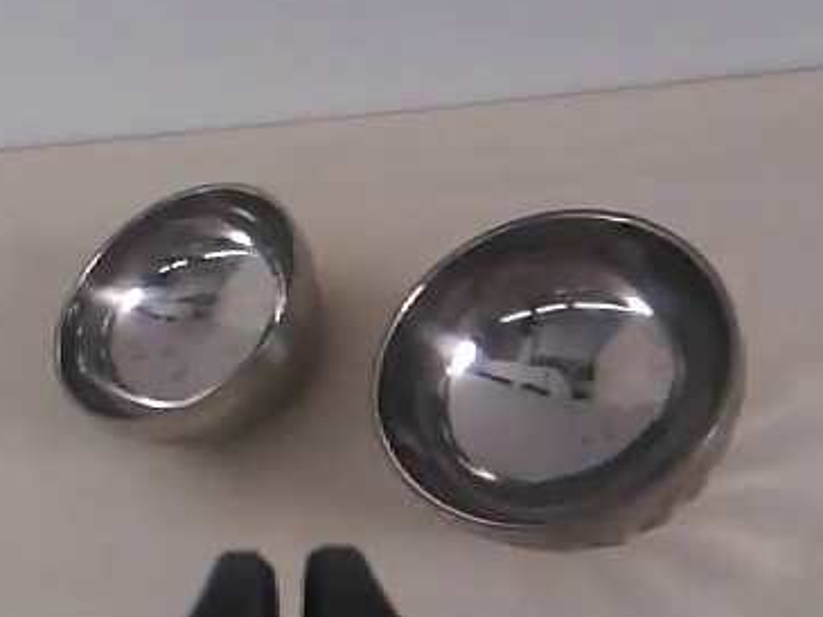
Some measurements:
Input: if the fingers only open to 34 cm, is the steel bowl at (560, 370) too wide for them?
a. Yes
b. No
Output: b.
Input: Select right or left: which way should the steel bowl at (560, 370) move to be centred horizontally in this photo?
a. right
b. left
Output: b.
